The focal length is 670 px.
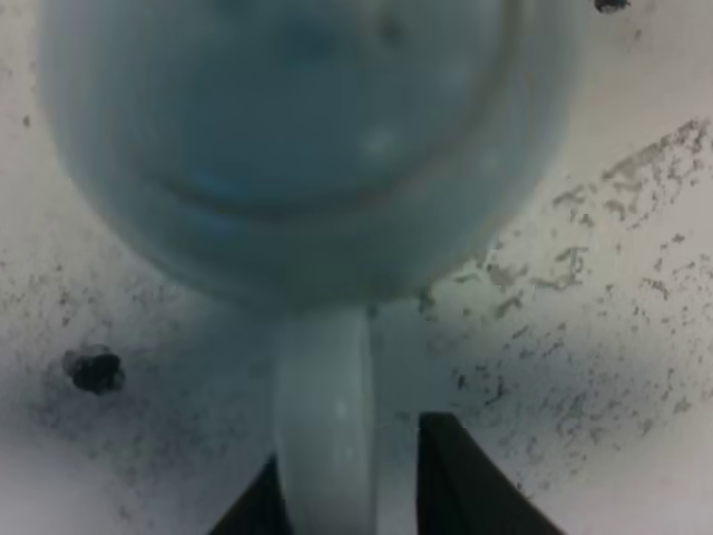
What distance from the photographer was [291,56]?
0.14 meters

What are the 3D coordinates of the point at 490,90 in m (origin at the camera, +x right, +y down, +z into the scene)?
(0.028, -0.040, 0.148)

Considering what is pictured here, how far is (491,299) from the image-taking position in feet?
0.50

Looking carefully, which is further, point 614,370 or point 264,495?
point 614,370

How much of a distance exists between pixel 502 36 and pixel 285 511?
0.355 feet

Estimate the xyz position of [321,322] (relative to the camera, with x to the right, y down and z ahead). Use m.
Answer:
(-0.009, 0.011, 0.152)

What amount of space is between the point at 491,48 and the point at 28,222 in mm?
107

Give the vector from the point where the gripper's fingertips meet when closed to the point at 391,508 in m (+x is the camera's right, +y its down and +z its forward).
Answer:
(0.003, 0.025, 0.035)

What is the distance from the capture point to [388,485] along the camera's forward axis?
0.16 m

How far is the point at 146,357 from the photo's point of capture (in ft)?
0.50

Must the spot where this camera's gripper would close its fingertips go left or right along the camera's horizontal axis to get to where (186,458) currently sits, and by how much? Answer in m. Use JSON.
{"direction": "left", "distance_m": 0.044}

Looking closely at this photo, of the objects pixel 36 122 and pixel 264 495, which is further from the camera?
pixel 36 122

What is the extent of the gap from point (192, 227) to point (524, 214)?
0.07m

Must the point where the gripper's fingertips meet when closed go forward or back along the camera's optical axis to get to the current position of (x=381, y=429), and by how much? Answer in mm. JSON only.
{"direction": "forward", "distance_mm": 33}

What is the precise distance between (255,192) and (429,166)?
39 millimetres

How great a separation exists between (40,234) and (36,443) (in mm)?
47

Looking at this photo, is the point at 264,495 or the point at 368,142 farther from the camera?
the point at 368,142

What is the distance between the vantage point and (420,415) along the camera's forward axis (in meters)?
0.16

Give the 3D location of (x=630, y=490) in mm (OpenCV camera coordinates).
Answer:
(63, 51, 160)

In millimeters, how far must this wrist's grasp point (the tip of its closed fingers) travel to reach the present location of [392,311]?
36

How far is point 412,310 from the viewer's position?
153mm

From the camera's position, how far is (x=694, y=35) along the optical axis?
0.15m

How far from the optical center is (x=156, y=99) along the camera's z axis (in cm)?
14.4

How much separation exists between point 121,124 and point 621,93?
108 mm

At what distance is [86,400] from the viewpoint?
0.15 meters
